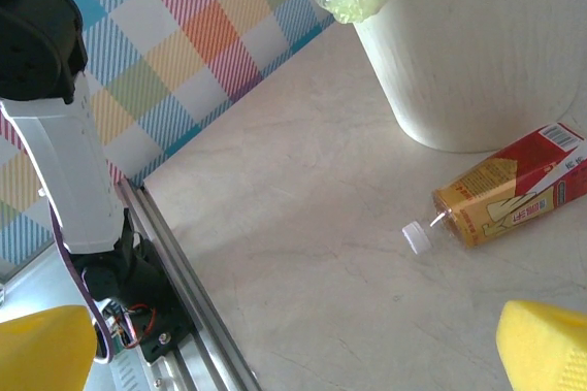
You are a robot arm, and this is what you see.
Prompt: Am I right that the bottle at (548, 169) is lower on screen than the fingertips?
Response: No.

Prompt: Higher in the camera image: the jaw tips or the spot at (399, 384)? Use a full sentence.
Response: The jaw tips are higher in the camera image.

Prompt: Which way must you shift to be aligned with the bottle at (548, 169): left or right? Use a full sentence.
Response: With the gripper as reference, the bottle at (548, 169) sits to the right.

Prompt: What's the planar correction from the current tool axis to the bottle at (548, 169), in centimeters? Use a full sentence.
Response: Aligning the claw with the bottle at (548, 169) in the tool frame takes 22.8 cm right and 8.4 cm down.

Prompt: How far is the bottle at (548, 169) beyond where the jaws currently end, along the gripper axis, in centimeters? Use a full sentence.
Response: In the pointing direction, the distance still to close between the jaws and the bottle at (548, 169) is 25.4 cm.

